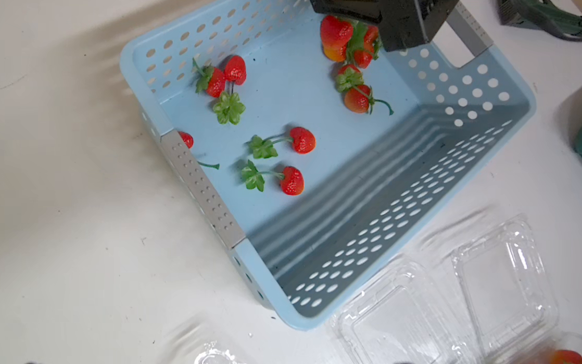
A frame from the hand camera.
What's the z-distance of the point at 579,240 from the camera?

Approx. 444 millimetres.

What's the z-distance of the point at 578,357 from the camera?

Approx. 381 millimetres.

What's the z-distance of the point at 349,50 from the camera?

Approx. 378 millimetres.

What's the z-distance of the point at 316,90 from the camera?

Approx. 367 millimetres.

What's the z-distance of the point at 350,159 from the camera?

Approx. 359 millimetres.

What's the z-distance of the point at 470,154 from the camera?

Approx. 332 millimetres.

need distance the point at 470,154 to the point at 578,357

Approx. 211 millimetres.

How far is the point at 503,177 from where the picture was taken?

Approx. 430 millimetres.

